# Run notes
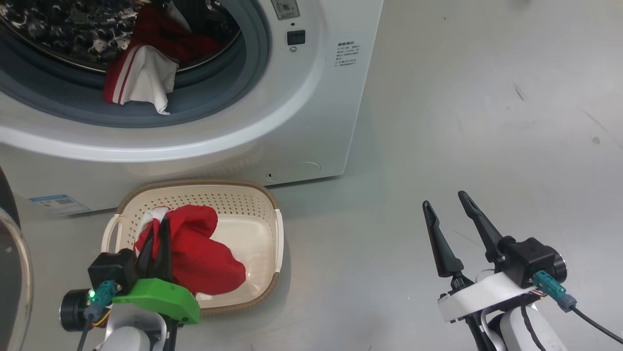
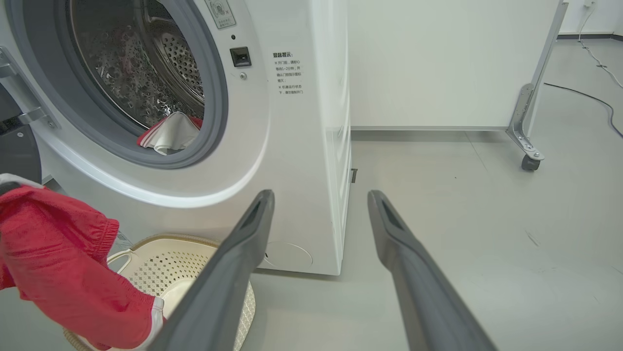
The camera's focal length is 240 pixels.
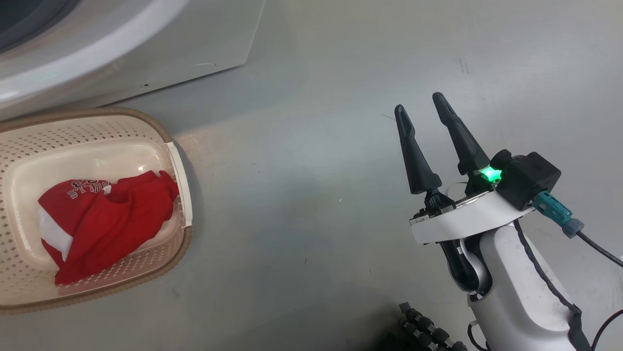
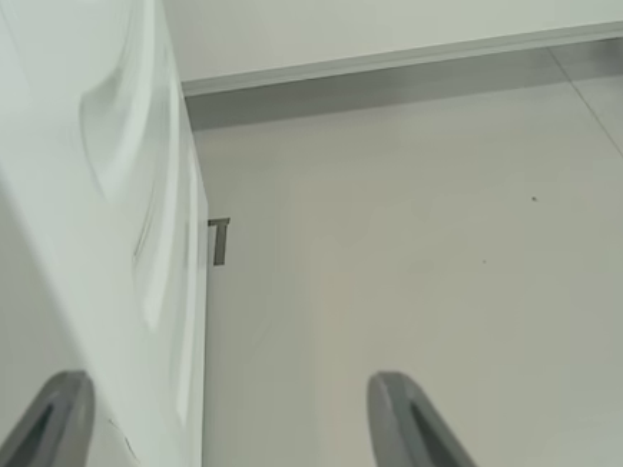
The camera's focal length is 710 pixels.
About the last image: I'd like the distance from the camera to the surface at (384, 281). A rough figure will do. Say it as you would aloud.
Seventy-one centimetres.
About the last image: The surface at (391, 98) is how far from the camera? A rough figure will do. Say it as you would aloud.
One hundred two centimetres.
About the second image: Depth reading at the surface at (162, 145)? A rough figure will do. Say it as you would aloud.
Forty-one centimetres.
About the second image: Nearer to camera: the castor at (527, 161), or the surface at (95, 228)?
The surface at (95, 228).
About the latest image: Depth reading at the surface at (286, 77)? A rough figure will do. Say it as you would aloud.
Ninety-three centimetres.
